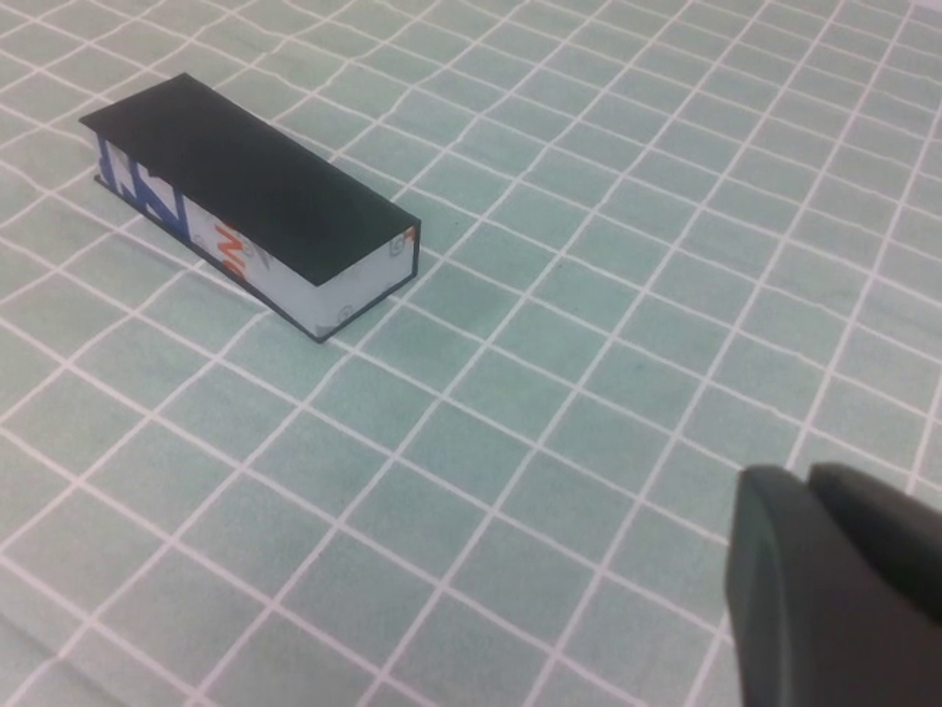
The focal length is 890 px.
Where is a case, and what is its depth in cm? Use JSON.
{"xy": [253, 215], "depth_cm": 41.8}
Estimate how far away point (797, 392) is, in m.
0.427
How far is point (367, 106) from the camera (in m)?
0.550
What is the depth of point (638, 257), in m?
0.483
